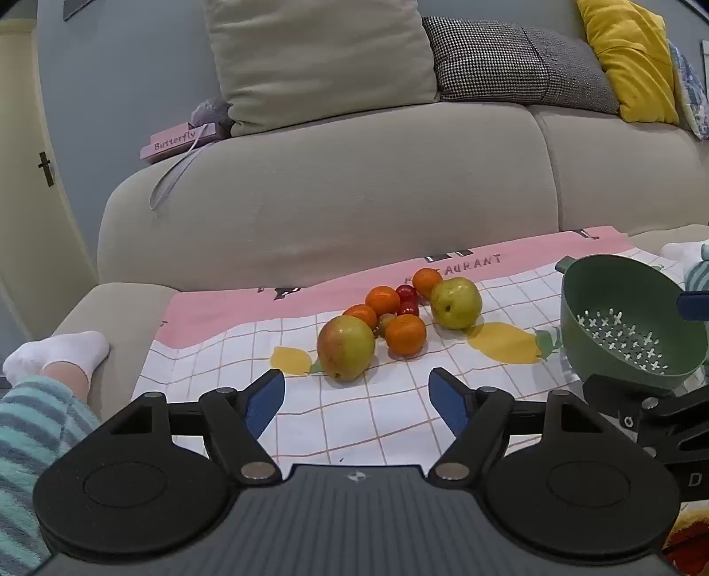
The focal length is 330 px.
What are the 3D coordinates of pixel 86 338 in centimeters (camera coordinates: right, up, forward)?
(-38.4, -6.1, 35.2)

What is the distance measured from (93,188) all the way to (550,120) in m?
1.132

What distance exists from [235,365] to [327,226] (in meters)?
0.277

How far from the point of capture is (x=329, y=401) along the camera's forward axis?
0.320m

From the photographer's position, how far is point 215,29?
0.450m

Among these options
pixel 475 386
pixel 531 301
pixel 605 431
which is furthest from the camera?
pixel 531 301

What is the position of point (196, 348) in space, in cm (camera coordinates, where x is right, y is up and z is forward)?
(-23.6, -7.8, 44.7)

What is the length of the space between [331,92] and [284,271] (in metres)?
0.337

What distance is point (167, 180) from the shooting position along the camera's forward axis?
0.528m

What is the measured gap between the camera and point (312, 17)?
442mm

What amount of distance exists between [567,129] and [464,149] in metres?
0.266

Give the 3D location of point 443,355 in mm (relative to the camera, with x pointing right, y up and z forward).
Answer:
(96, -65, 350)

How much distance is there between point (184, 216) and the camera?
534 millimetres

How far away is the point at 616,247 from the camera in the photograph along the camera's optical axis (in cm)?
47.2

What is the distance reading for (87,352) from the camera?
0.336 m

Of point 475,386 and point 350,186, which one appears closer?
point 475,386

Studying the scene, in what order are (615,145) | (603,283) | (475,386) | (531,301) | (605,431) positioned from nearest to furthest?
(605,431)
(475,386)
(603,283)
(531,301)
(615,145)

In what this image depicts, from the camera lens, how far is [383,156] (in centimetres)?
52.9

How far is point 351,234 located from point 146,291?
1.316ft

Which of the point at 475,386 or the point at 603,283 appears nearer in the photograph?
the point at 475,386

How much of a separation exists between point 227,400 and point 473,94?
68.7 centimetres

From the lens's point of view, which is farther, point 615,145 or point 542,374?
point 615,145

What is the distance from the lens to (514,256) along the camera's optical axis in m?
0.497
